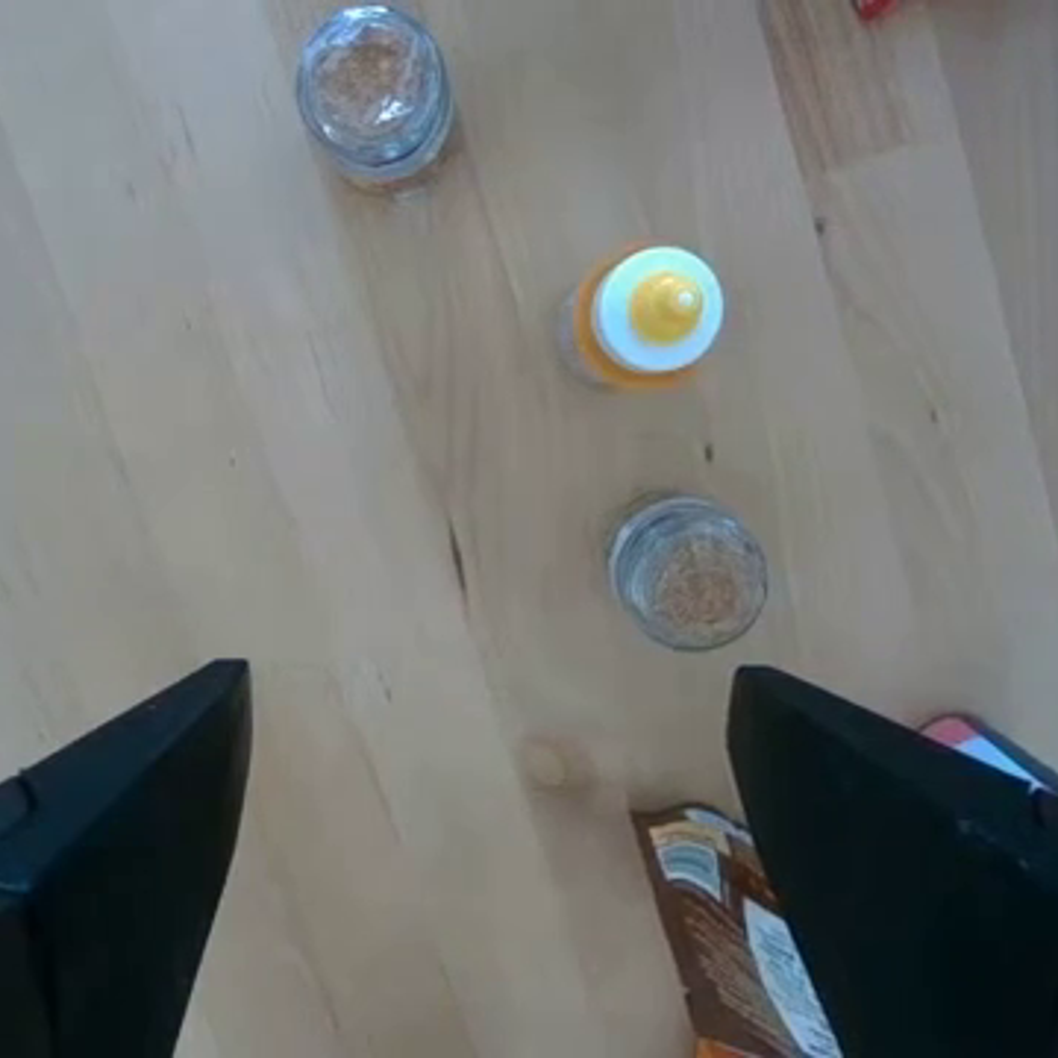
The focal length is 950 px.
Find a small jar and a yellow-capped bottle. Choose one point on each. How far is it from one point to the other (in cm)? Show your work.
Small jar: pixel (374, 83), depth ≈ 24.4 cm
Yellow-capped bottle: pixel (642, 312), depth ≈ 20.5 cm
Gap across the image ≈ 9.0 cm
Depth gap = 24.4 - 20.5 = 3.9 cm
Total distance = sqrt(gap across the image^2 + depth gap^2) = sqrt(9.0^2 + 3.9^2) = 9.8 cm
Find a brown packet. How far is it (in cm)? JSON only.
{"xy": [753, 1003], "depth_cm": 23.4}
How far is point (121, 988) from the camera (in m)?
0.072
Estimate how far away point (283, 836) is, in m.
0.341
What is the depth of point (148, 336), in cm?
31.7
